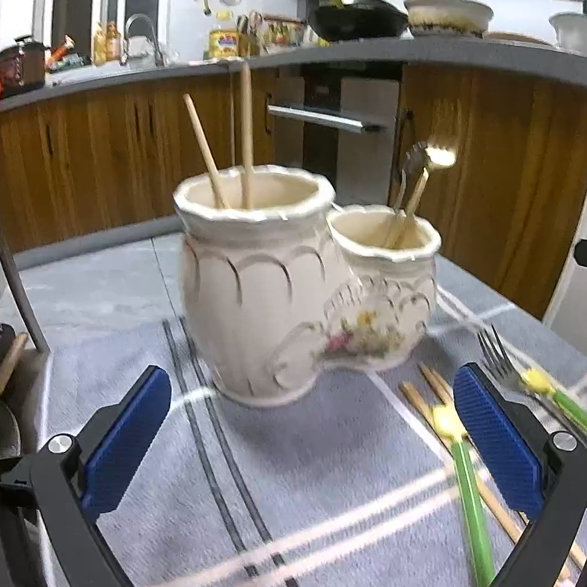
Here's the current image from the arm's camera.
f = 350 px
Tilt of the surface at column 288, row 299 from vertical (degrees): 11°
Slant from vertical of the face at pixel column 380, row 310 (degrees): 12°
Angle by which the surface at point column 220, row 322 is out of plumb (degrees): 3°
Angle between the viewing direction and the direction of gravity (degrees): 55°
